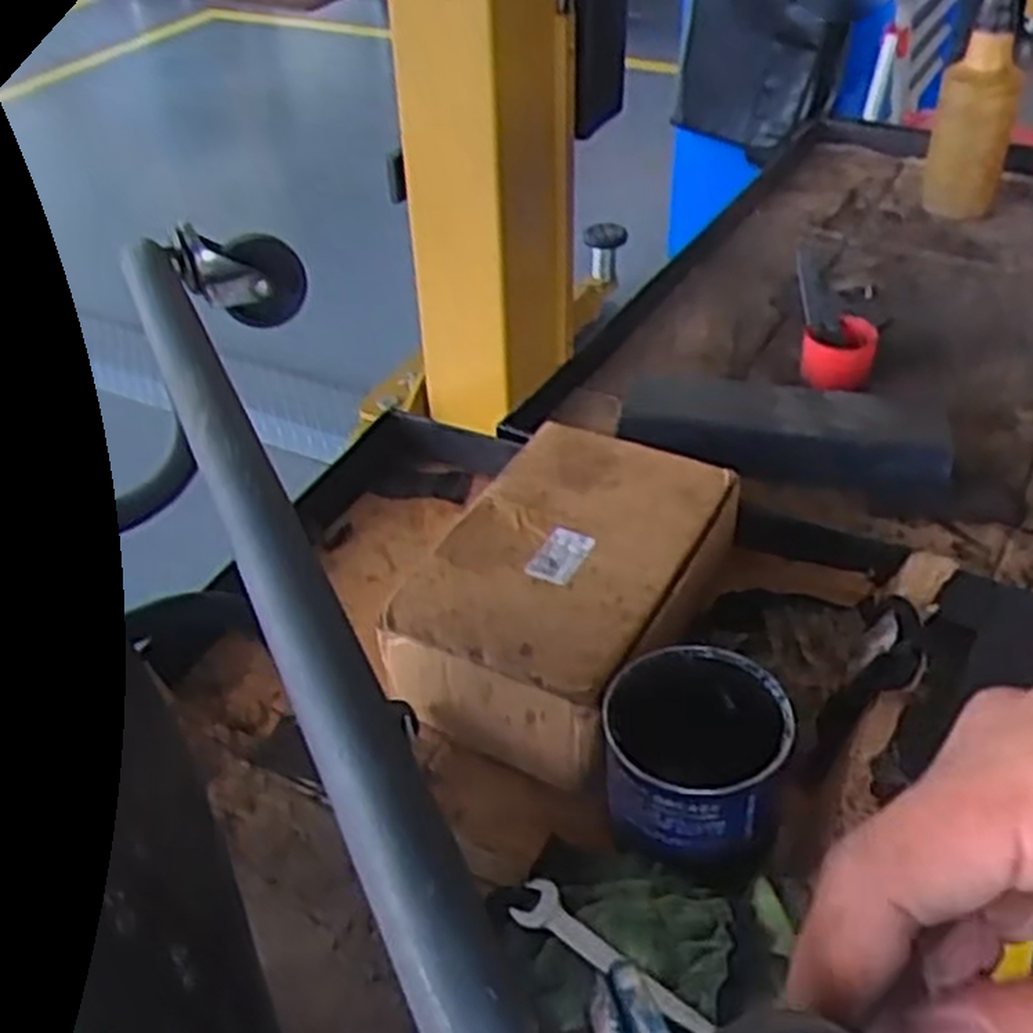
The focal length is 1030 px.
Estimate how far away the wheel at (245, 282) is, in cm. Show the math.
Edges: (173, 235), (303, 304)
Real size: about 6.3 cm
Size in pixels = sqrt((303 - 173)^2 + (304 - 235)^2) = 147 px
Distance from the camera = focal length * real size / size in pixels = 1030 * 6.3 / 147 = 44.1 cm
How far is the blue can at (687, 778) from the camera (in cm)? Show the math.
Edges: (698, 643), (700, 879)
Real size: about 13.1 cm
Size in pixels = sqrt((700 - 698)^2 + (879 - 643)^2) = 236 px
Distance from the camera = focal length * real size / size in pixels = 1030 * 13.1 / 236 = 57.2 cm
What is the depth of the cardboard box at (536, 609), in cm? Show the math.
Edges: (647, 447), (454, 742)
Real size: about 24.3 cm
Size in pixels = sqrt((647 - 454)^2 + (742 - 447)^2) = 353 px
Distance from the camera = focal length * real size / size in pixels = 1030 * 24.3 / 353 = 70.9 cm
